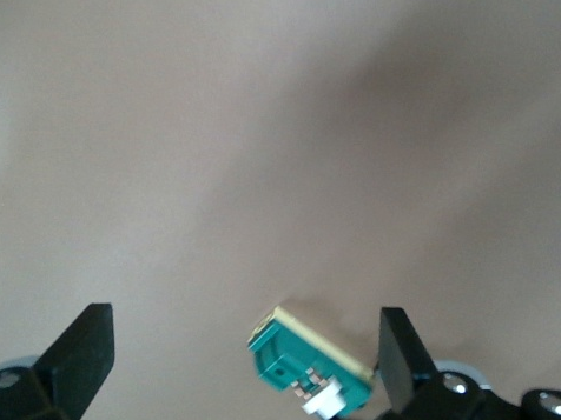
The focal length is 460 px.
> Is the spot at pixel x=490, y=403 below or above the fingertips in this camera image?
below
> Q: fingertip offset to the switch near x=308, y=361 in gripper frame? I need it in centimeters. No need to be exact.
4 cm right, then 16 cm down, then 22 cm forward
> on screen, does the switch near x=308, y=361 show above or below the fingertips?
below
